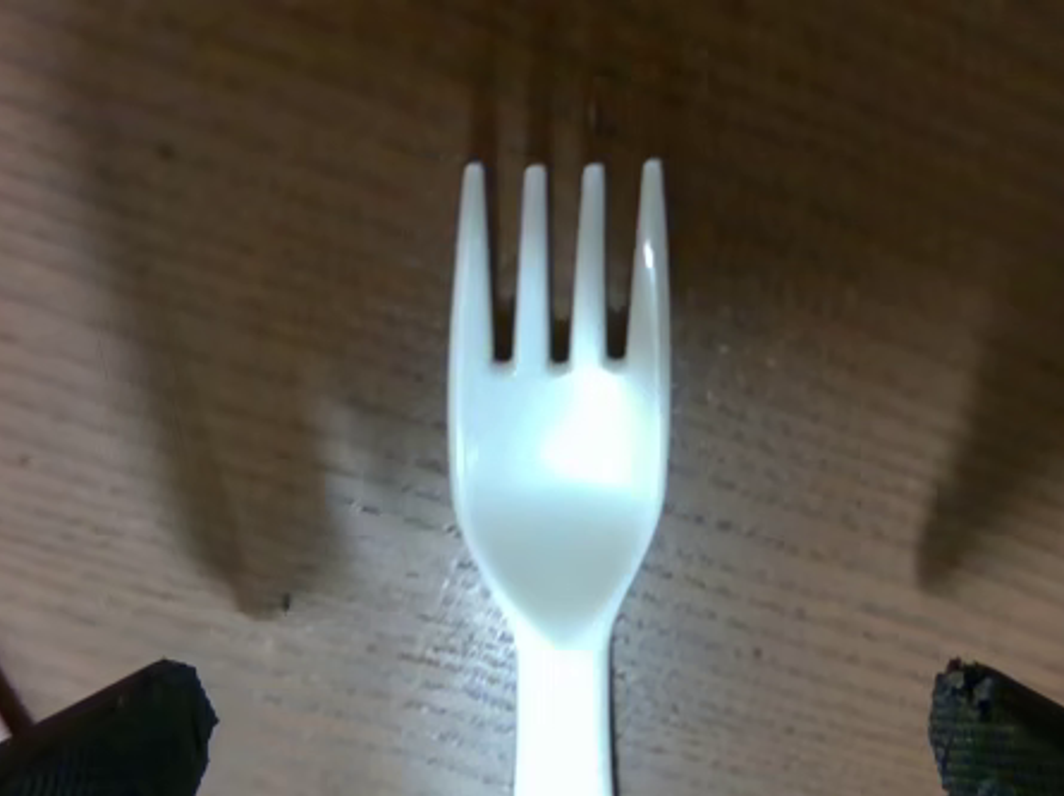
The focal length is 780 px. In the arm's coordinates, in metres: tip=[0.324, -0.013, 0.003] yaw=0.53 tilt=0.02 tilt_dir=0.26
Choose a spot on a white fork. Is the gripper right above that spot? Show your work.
White fork: at (558, 421)
Spot straight below the gripper: (552, 643)
Error right in the picture ≈ 0.000 m
Error up in the picture ≈ 0.035 m
Picture right, in the arm's axes = (cos(yaw), sin(yaw)) = (cos(0.53), sin(0.53)) = (0.863, 0.506)
Picture up, in the arm's axes = (-sin(yaw), cos(yaw)) = (-0.506, 0.863)
Move = error right · picture right + error up · picture up = 0.000 · (0.863, 0.506) + 0.035 · (-0.506, 0.863) = (-0.018, 0.030) m
New position = tip + move = (0.324, -0.013) + (-0.018, 0.030) = (0.306, 0.017) m
Length of the move = √((-0.018)² + 0.030²) = 0.035 m
Lined up (within 0.02 m)? 0.035 ≥ 0.02, so no
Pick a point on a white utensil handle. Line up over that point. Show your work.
White utensil handle: at (563, 780)
Spot straight below the gripper: (552, 643)
Error right in the picture ≈ 0.002 m
Error up in the picture ≈ -0.031 m
Picture right, in the arm's axes = (cos(yaw), sin(yaw)) = (cos(0.53), sin(0.53)) = (0.863, 0.506)
Picture up, in the arm's axes = (-sin(yaw), cos(yaw)) = (-0.506, 0.863)
Move = error right · picture right + error up · picture up = 0.002 · (0.863, 0.506) + (-0.031) · (-0.506, 0.863) = (0.017, -0.026) m
New position = tip + move = (0.324, -0.013) + (0.017, -0.026) = (0.341, -0.039) m
Length of the move = √(0.017² + (-0.026)²) = 0.031 m
Lined up already (within 0.02 m)? 0.031 ≥ 0.02, so no
